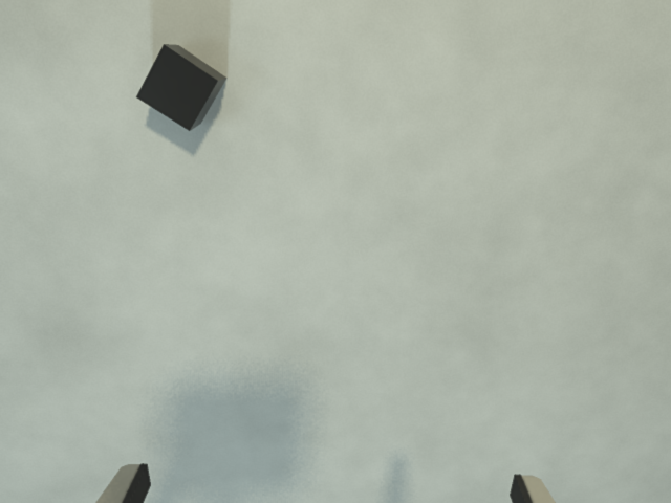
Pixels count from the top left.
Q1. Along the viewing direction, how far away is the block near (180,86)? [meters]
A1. approx. 0.20 m

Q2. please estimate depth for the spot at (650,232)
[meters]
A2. approx. 0.27 m

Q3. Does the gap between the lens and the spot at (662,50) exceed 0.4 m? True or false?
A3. false

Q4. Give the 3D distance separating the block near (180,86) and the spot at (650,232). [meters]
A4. approx. 0.25 m

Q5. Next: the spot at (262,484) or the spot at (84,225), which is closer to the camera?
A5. the spot at (84,225)

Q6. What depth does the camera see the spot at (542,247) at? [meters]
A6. approx. 0.27 m

